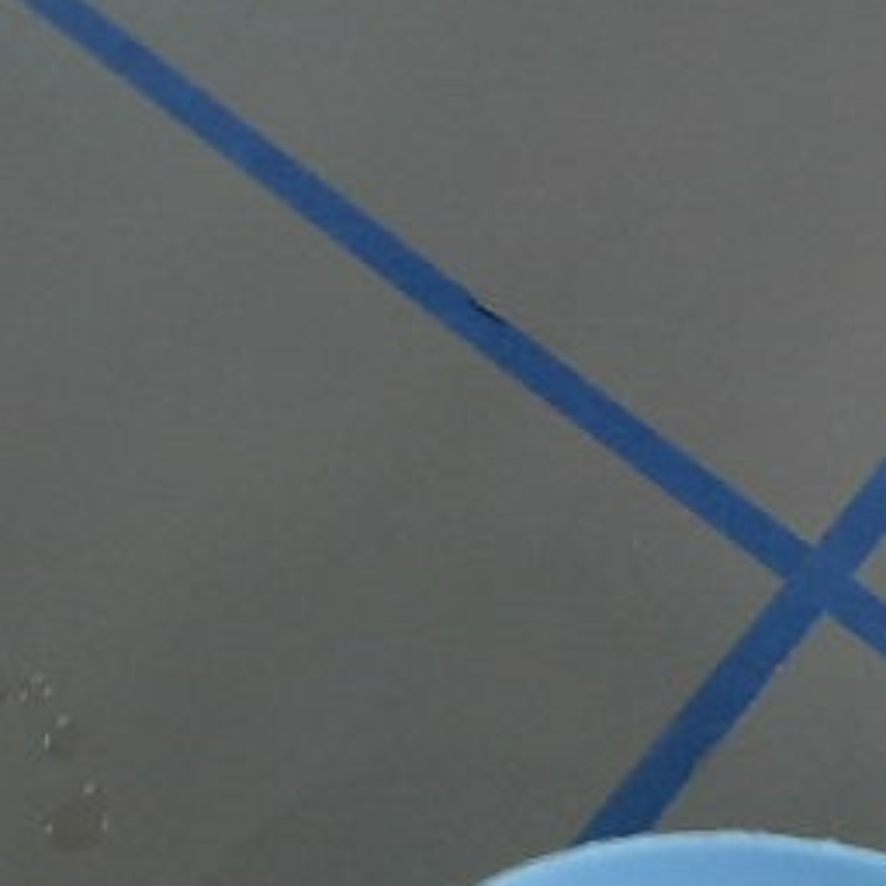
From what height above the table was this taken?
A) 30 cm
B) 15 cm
A)
